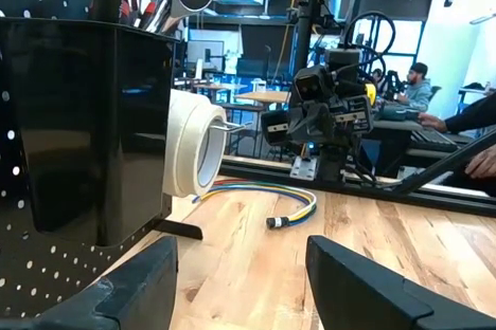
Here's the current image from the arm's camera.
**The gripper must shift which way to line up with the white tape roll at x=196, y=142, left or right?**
Left.

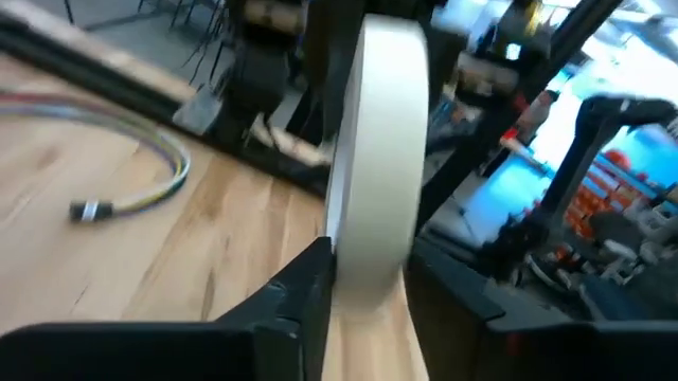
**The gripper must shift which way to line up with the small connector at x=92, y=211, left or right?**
Left.

